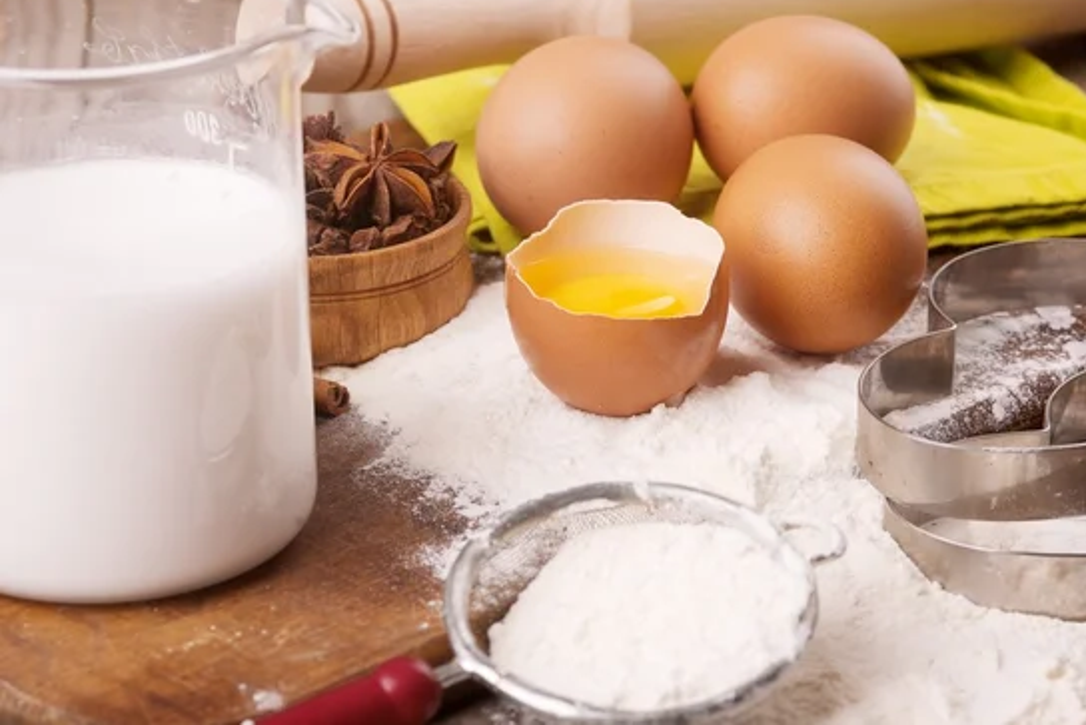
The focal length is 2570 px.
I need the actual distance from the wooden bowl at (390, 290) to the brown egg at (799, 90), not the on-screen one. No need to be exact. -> 11 cm.
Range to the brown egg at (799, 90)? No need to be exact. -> 59 cm.
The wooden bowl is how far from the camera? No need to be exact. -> 55 cm.
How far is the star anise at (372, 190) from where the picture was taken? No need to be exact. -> 56 cm.
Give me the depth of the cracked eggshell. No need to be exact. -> 51 cm.
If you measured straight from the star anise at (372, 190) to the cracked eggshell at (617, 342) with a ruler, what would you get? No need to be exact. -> 8 cm.
